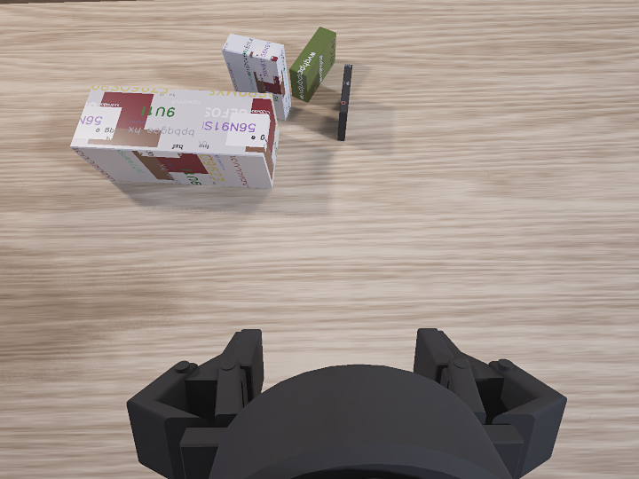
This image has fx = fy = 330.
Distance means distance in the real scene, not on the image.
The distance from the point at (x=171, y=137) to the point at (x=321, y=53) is 16 cm.
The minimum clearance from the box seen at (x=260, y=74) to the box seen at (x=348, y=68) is 5 cm.
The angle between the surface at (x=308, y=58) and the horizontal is 0°.
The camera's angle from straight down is 20°.
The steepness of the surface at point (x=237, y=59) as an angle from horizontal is 90°.
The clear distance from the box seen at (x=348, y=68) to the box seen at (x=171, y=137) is 6 cm.
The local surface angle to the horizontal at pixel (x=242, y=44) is 0°.
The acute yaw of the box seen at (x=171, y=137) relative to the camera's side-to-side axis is 4°.
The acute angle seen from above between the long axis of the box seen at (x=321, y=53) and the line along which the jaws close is 62°.
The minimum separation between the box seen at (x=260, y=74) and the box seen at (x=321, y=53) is 1 cm.
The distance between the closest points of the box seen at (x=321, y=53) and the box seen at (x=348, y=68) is 3 cm.
